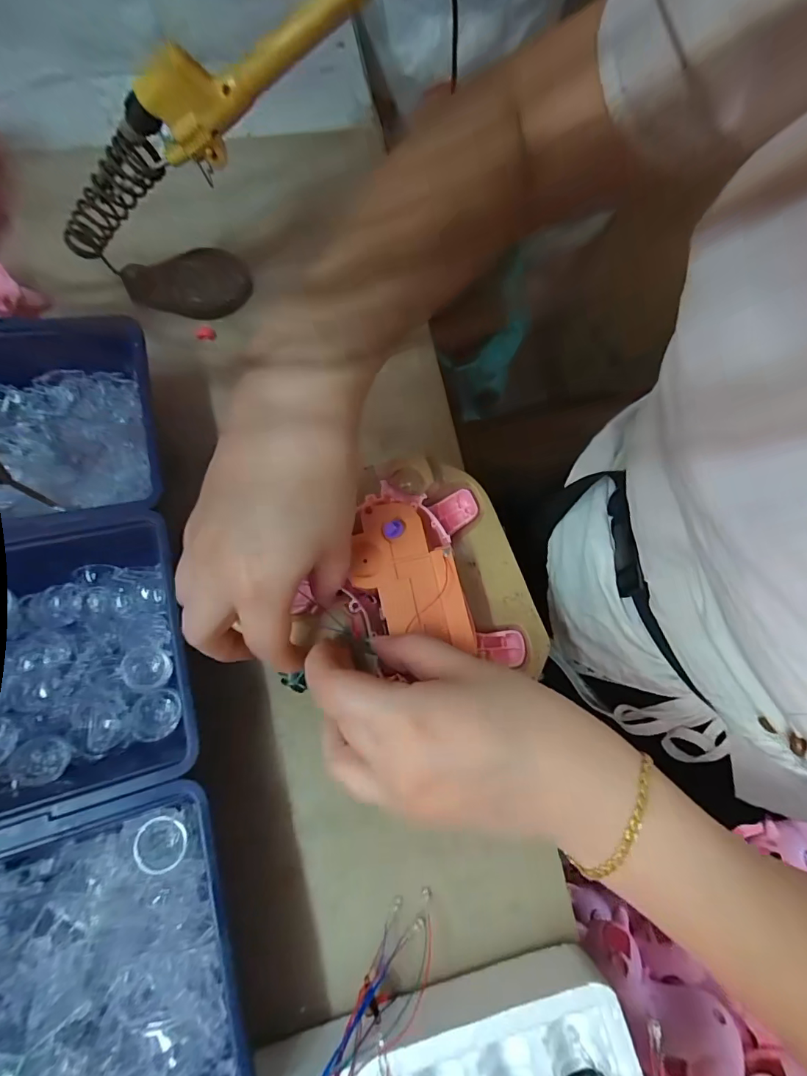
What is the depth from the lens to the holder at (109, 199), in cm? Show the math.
Opposite edges: (143, 136), (85, 259)
Actual span across the view ≈ 9.0 cm
Span in the image = √((143 - 85)² + (259 - 136)²) = 136 px
Focal length ≈ 450 px
Depth = focal length × actual span / span in the image = 450 × 9.0 / 136 = 29.8 cm
